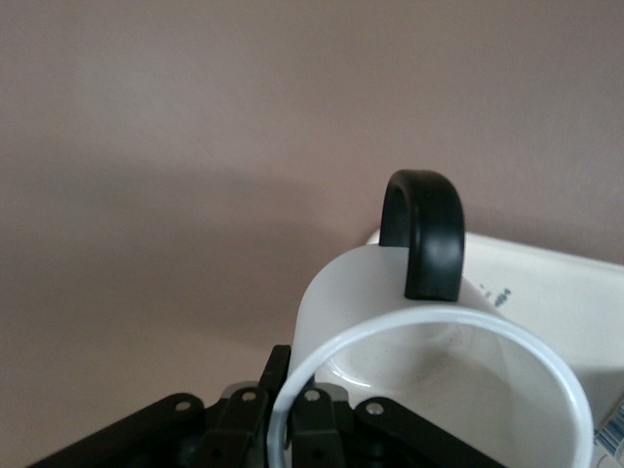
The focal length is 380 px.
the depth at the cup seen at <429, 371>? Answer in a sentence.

It's 18.8cm away.

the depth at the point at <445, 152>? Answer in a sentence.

It's 27.9cm away.

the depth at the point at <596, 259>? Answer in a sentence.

It's 27.8cm away.

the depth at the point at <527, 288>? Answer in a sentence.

It's 28.4cm away.

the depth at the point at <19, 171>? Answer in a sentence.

It's 32.0cm away.

